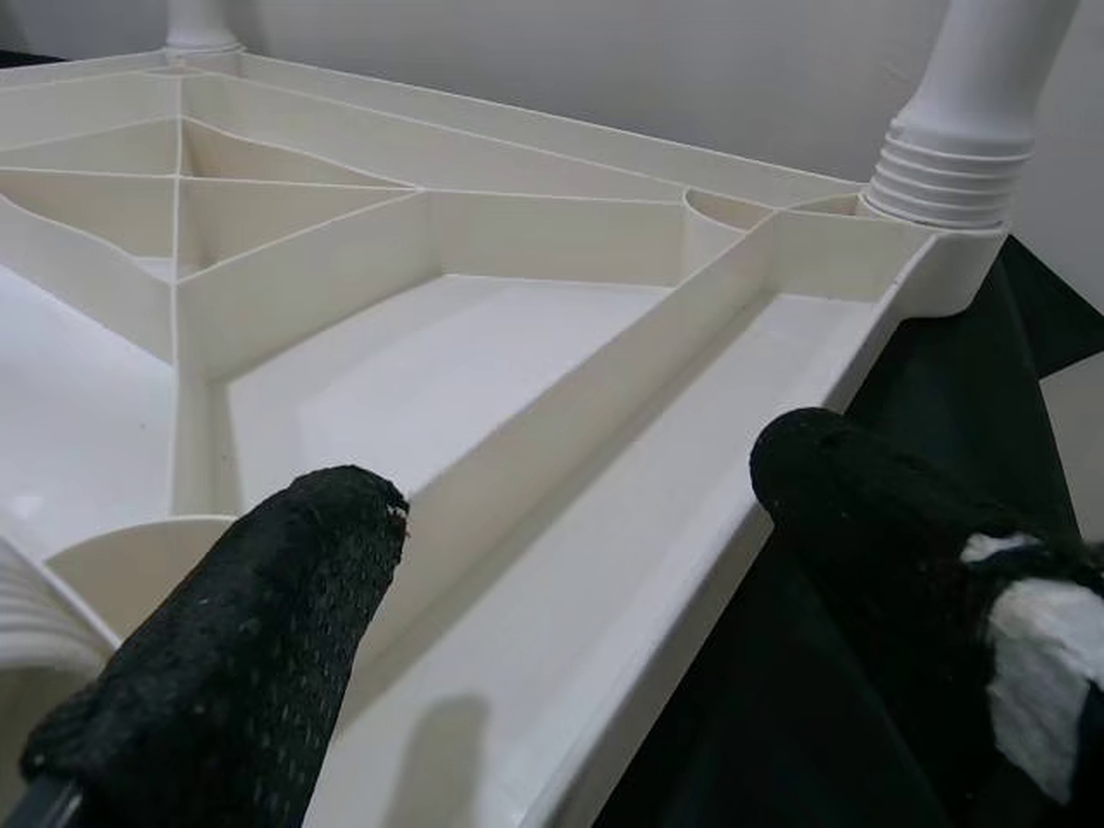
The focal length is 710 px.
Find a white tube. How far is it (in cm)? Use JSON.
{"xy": [956, 147], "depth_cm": 23.7}
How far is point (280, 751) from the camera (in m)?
0.064
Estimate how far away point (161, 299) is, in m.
0.203
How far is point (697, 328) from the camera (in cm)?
22.0
